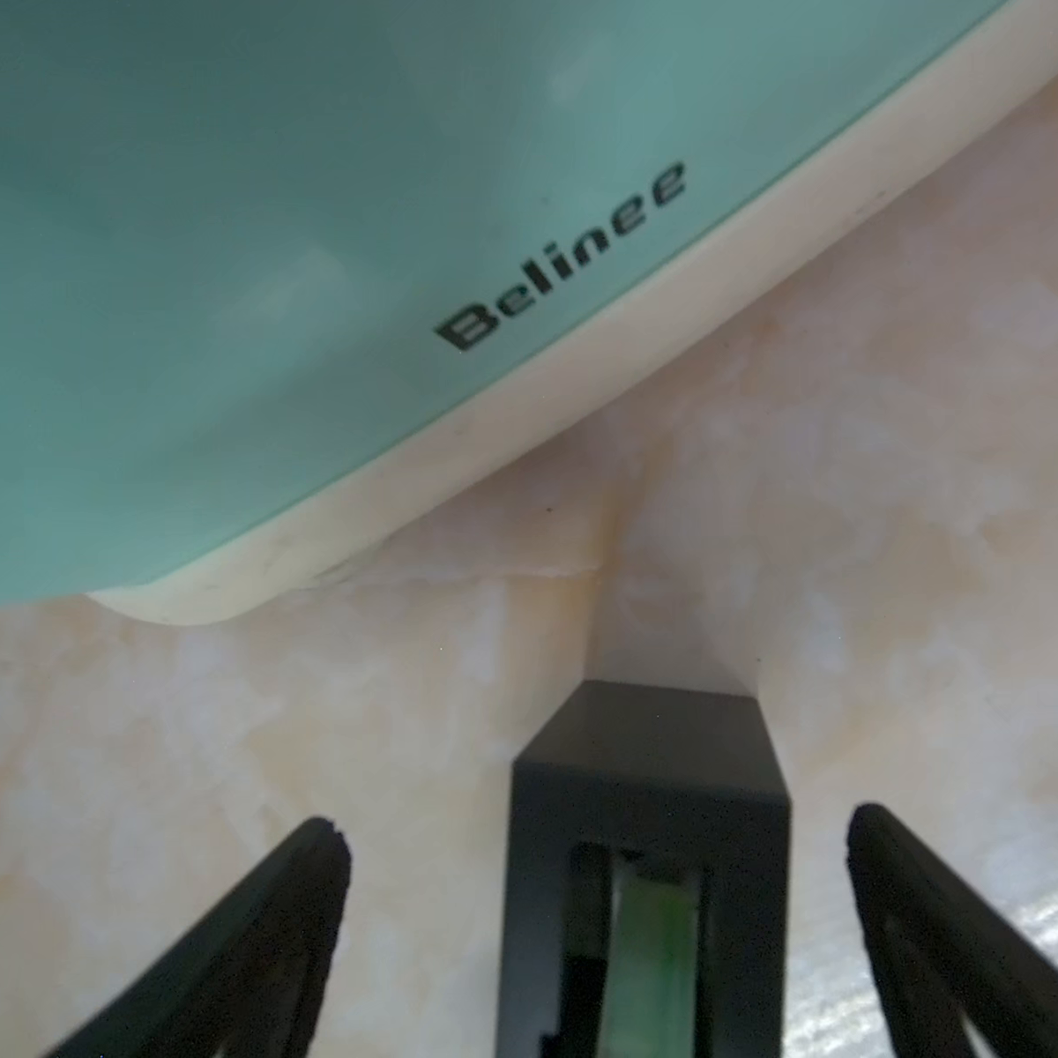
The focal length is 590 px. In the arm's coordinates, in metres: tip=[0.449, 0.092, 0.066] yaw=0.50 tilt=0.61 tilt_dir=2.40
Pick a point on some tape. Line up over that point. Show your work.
Tape: at (649, 786)
Where the gripper would land: (598, 847)
Gap right in the picture ≈ 0.009 m
Gap up in the picture ≈ 0.011 m
Picture right, in the arm's axes = (cos(yaw), sin(yaw)) = (cos(0.50), sin(0.50)) = (0.878, 0.479)
Picture up, in the arm's axes = (-sin(yaw), cos(yaw)) = (-0.479, 0.878)
Move = gap right × picture right + gap up × picture up = 0.009 × (0.878, 0.479) + 0.011 × (-0.479, 0.878) = (0.003, 0.014) m
Target = tip + move = (0.449, 0.092) + (0.003, 0.014) = (0.452, 0.106) m
Length of the move = √(0.003² + 0.014²) = 0.014 m
Lined up to begin with (within 0.02 m)? 0.014 < 0.02, so yes
